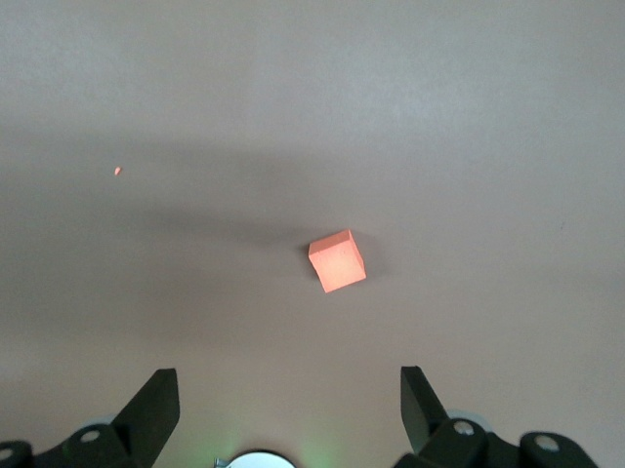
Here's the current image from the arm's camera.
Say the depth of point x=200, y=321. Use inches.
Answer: 24.4 inches
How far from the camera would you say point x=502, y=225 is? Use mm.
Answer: 552 millimetres
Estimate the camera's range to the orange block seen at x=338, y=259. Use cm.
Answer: 51.4 centimetres
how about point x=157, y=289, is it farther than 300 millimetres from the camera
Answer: yes
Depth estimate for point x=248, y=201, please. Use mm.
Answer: 560 millimetres
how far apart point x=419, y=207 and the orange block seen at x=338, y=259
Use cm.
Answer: 14.6 centimetres
